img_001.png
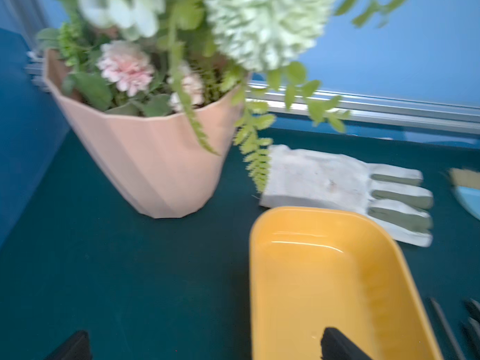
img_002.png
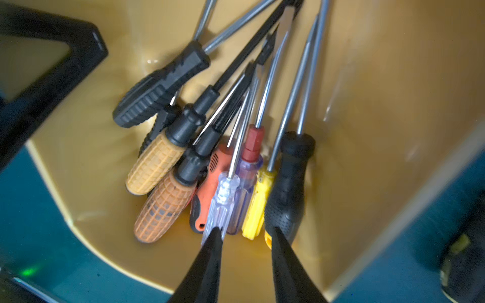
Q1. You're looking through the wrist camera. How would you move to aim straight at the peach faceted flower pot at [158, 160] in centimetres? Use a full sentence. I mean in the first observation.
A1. In the wrist camera view, aligning the jaws with the peach faceted flower pot at [158, 160] takes a move of 4.4 centimeters left and 1.4 centimeters up.

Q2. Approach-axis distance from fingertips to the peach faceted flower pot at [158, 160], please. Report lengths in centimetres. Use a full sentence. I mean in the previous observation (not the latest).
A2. The gripper's remaining advance to be level with the peach faceted flower pot at [158, 160] is 13.8 centimeters.

